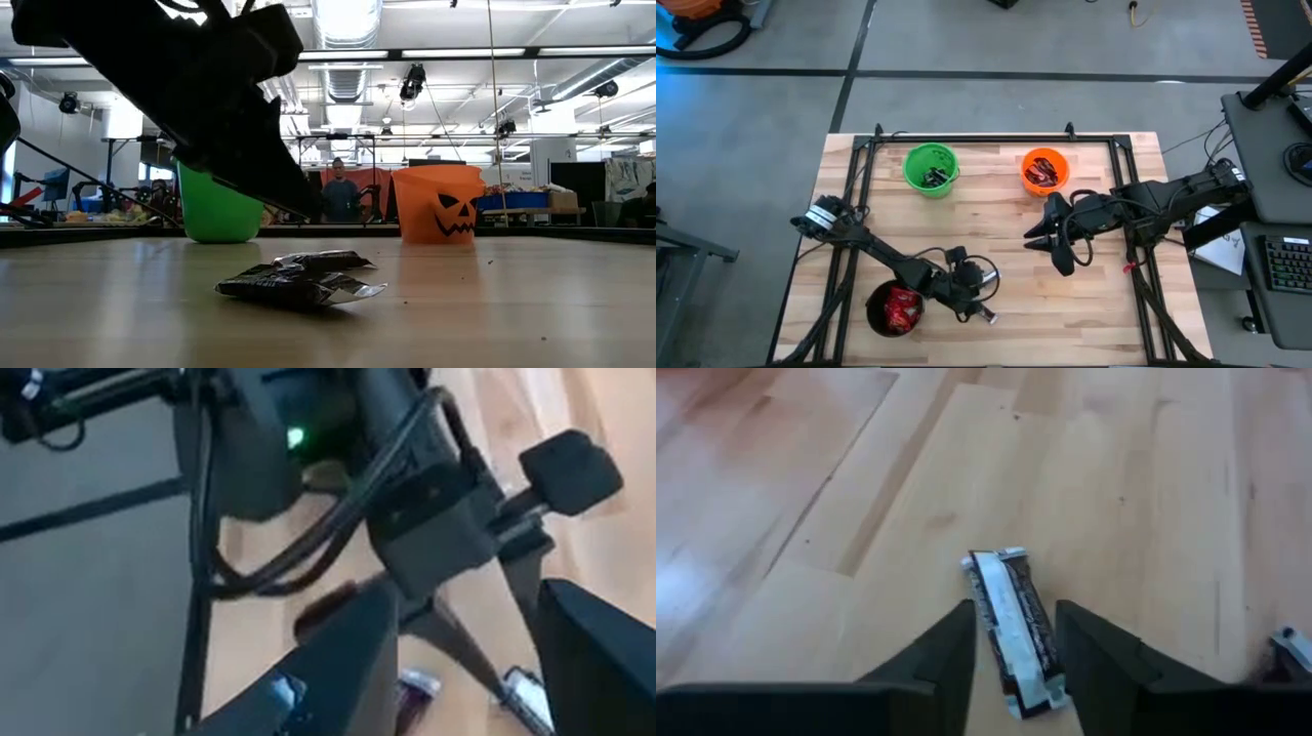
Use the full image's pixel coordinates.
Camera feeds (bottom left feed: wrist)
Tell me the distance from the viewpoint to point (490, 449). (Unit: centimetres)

51 cm, roughly.

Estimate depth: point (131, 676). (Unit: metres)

That's 1.69 m.

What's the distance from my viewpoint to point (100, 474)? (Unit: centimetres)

It's about 216 cm away.

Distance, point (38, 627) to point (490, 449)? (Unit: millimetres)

~1681 mm

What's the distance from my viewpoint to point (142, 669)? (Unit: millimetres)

I'd say 1689 mm.

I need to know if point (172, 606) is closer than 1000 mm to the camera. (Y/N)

N.

